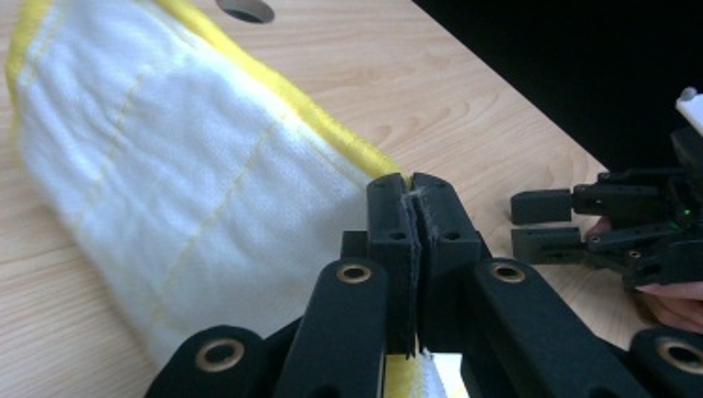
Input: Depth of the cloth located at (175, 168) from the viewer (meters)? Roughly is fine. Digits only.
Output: 0.13
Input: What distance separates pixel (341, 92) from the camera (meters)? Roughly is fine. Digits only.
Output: 0.32
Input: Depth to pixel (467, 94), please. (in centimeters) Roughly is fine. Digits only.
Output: 40
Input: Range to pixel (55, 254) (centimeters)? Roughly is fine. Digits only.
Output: 17
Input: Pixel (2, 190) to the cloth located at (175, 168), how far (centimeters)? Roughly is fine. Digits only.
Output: 11
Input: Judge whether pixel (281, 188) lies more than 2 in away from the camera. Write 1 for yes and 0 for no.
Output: 1
